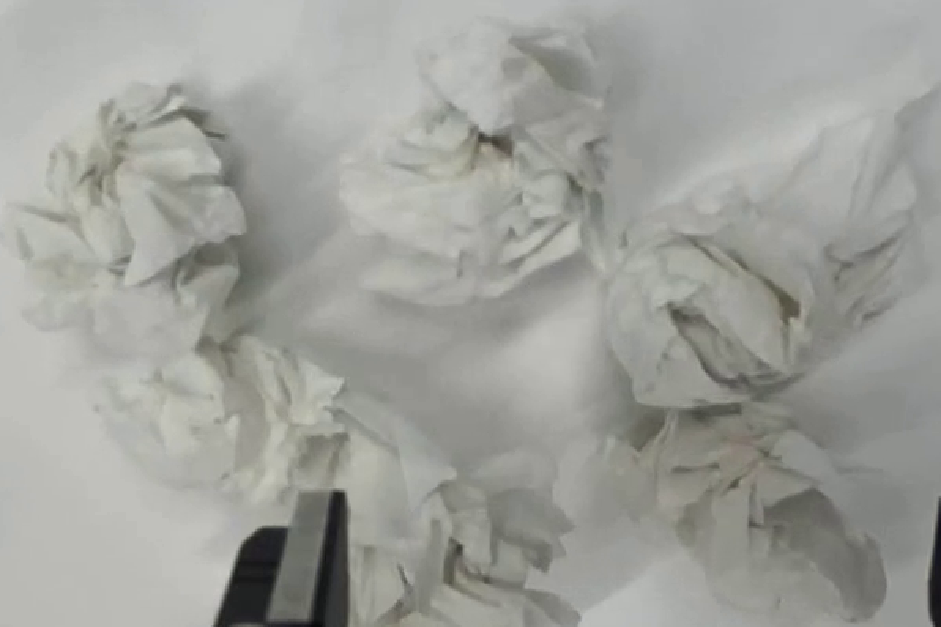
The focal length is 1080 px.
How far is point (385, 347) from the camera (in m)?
0.237
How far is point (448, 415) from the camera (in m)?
0.246
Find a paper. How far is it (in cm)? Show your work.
Pixel: (472, 188)
Edges: (347, 163), (606, 163)
Apparent size = 606 - 347 = 259 px
Physical size ≈ 4.6 cm
Distance = focal length × physical size / apparent size = 1080 × 4.6 / 259 = 19.2 cm
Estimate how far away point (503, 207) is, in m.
0.185
